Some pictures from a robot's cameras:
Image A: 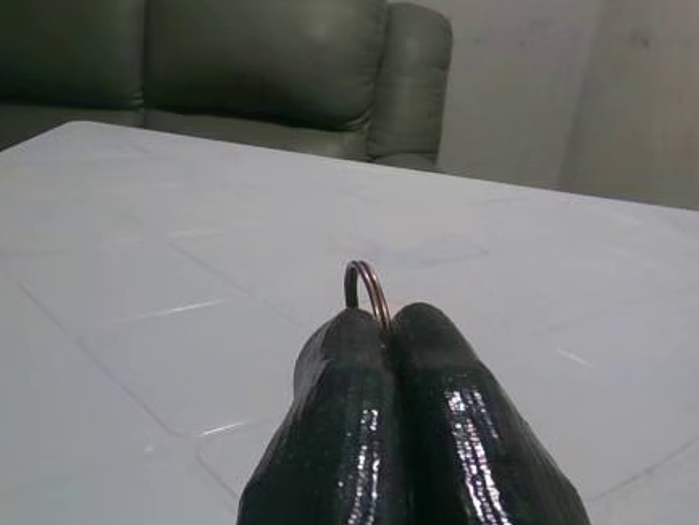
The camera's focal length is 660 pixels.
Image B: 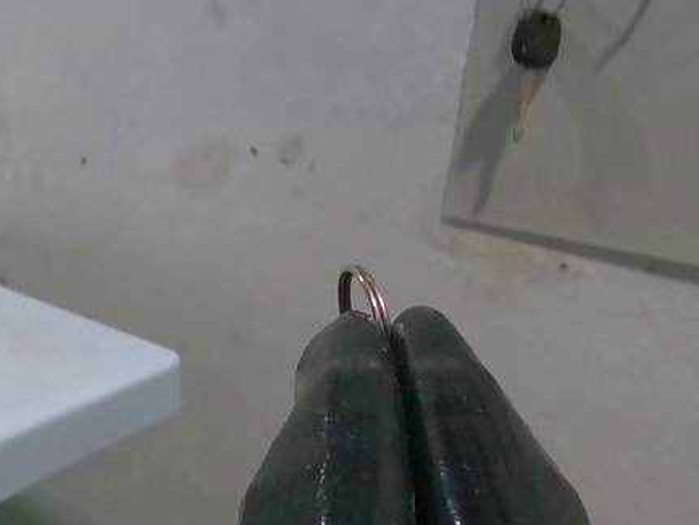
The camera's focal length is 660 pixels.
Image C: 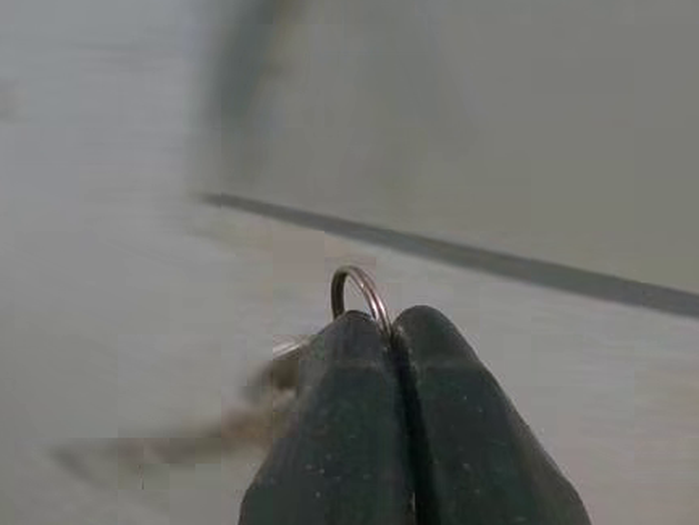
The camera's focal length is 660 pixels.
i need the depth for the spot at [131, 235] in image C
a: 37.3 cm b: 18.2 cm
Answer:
a
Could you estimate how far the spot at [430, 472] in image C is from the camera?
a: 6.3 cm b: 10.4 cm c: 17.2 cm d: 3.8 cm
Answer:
a
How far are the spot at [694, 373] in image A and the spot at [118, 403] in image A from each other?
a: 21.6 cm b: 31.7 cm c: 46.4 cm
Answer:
b
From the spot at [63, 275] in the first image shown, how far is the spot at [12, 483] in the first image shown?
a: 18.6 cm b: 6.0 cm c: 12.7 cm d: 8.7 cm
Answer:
a
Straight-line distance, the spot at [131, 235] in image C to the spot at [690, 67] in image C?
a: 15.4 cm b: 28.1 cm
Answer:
b
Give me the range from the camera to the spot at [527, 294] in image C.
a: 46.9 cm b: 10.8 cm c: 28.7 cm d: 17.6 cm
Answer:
c
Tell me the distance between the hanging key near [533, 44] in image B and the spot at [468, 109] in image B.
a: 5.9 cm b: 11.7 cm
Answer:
a
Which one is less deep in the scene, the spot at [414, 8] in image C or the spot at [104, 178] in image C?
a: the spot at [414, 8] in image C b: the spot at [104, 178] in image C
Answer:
a
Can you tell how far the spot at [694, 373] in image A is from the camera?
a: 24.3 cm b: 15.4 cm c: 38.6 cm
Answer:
c
